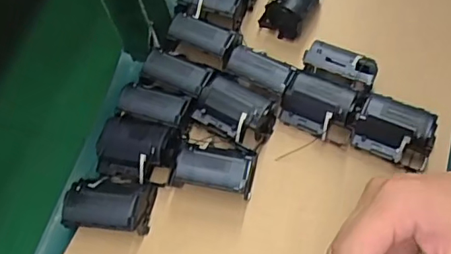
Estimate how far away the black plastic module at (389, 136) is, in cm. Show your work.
Edges: (357, 114), (433, 146)
Physical span: about 7.6 cm
Span in pixels = sqrt((433 - 357)^2 + (146 - 114)^2) = 82 px
Focal length: about 510 px
Distance = focal length * physical span / span in pixels = 510 * 7.6 / 82 = 47.3 cm
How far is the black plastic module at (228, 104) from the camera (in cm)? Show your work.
Edges: (200, 92), (272, 131)
Physical span: about 7.8 cm
Span in pixels = sqrt((272 - 200)^2 + (131 - 92)^2) = 82 px
Distance = focal length * physical span / span in pixels = 510 * 7.8 / 82 = 48.5 cm
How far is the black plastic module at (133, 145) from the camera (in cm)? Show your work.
Edges: (97, 140), (175, 159)
Physical span: about 7.3 cm
Span in pixels = sqrt((175 - 97)^2 + (159 - 140)^2) = 80 px
Distance = focal length * physical span / span in pixels = 510 * 7.3 / 80 = 46.5 cm
